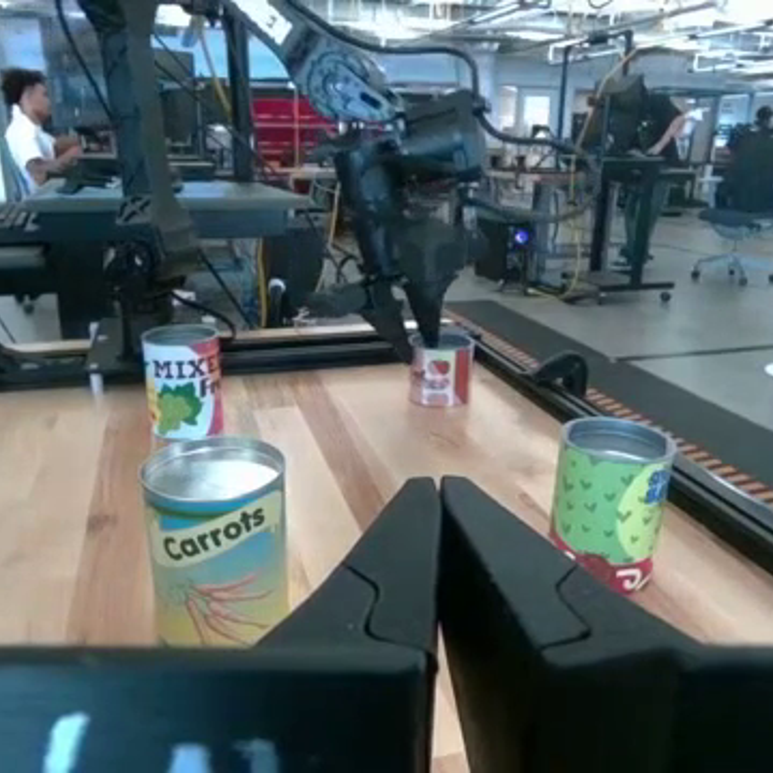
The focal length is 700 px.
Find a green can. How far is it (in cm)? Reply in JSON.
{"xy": [615, 458], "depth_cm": 37.5}
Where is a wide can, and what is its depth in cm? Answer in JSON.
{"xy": [211, 479], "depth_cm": 32.0}
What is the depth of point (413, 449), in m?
0.587
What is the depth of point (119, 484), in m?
0.523
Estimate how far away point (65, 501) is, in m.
0.498
